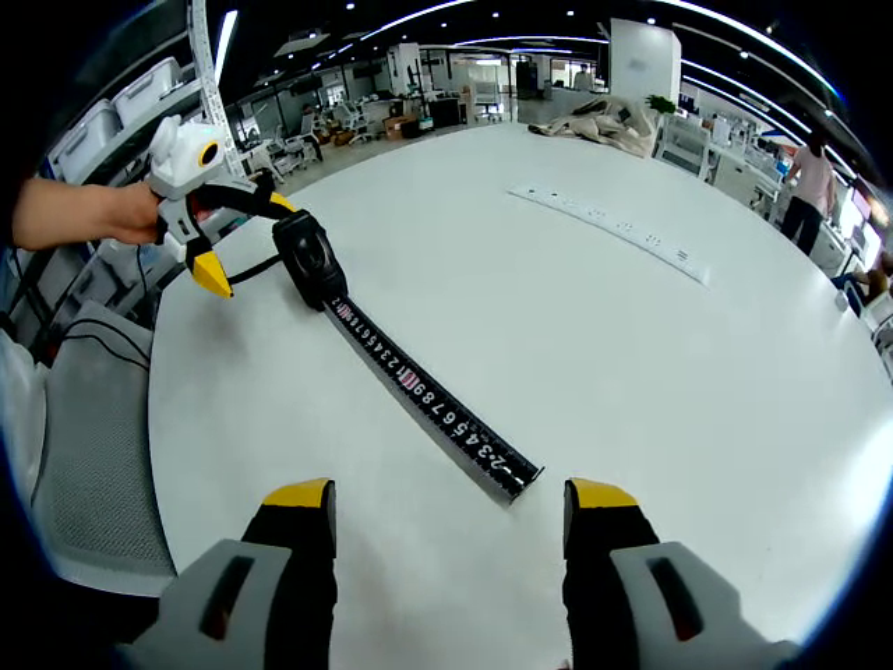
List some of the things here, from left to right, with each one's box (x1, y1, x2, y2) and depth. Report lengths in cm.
office chair: [289, 113, 317, 163]; 325.0 cm
office chair: [333, 102, 371, 144]; 364.4 cm
cardboard box: [384, 116, 416, 140]; 353.5 cm
office chair: [473, 81, 502, 123]; 390.3 cm
white power strip: [508, 186, 707, 286]; 29.1 cm
beige cloth: [529, 95, 656, 158]; 63.1 cm

